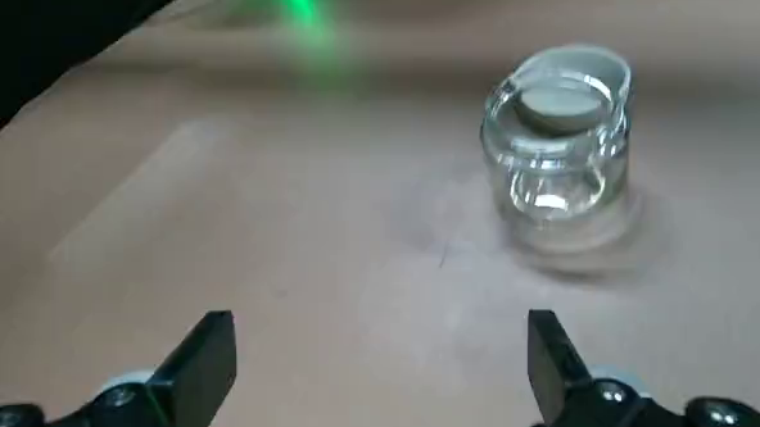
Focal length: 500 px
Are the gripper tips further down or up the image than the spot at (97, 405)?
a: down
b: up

b: up

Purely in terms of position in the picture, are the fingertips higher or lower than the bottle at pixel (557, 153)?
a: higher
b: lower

b: lower

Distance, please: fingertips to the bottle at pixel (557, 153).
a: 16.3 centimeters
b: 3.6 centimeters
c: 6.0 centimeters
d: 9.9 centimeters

a: 16.3 centimeters

